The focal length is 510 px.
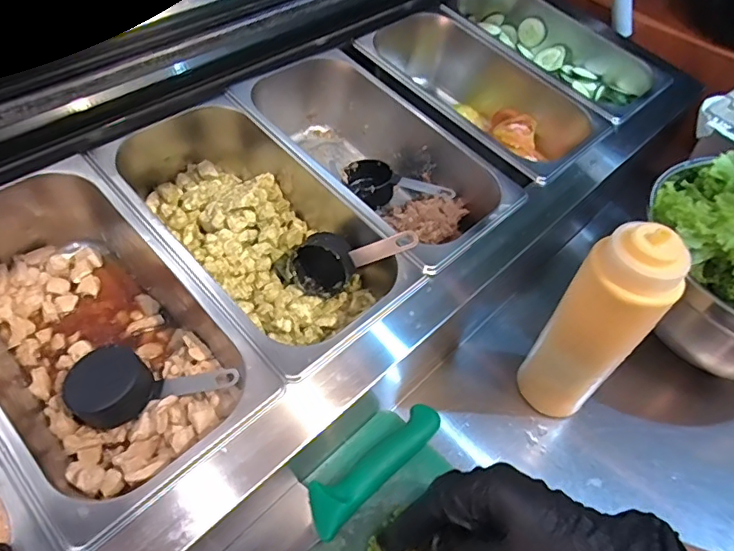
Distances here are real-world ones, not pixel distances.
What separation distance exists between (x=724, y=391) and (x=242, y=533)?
0.508m

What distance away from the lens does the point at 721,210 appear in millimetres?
460

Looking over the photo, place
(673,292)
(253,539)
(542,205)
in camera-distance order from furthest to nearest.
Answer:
(542,205)
(253,539)
(673,292)

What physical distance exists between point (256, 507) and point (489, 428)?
0.770ft

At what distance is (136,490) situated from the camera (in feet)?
1.122

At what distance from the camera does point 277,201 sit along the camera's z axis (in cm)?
57.0

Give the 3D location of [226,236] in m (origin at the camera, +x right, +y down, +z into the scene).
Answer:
(-0.145, -0.040, 0.524)

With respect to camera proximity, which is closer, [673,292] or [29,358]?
[673,292]

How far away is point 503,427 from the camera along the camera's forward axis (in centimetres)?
50.3

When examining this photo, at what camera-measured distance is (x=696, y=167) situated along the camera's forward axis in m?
0.563

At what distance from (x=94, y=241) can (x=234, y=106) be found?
206 millimetres

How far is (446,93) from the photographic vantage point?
0.795m

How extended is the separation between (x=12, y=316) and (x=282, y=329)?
0.263 m

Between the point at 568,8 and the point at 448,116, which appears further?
the point at 568,8

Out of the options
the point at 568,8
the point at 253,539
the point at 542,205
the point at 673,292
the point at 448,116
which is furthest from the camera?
the point at 568,8

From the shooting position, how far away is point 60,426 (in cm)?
40.5

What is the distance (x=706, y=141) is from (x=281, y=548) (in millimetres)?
654

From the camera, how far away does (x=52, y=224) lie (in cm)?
50.4

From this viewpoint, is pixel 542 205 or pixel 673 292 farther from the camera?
pixel 542 205

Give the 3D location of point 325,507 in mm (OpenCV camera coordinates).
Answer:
(-32, 179, 393)

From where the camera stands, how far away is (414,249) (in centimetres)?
47.7

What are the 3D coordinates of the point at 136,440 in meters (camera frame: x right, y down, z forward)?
(-0.186, 0.134, 0.411)

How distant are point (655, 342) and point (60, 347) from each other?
0.603 metres
